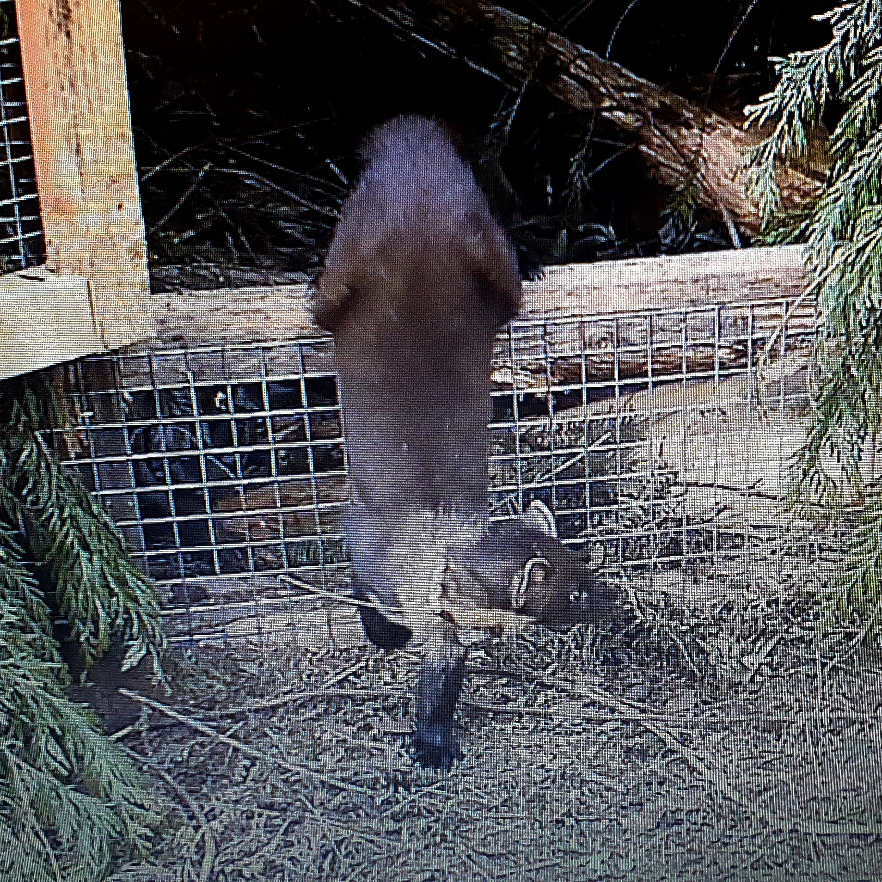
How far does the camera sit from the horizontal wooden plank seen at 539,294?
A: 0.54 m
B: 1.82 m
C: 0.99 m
B
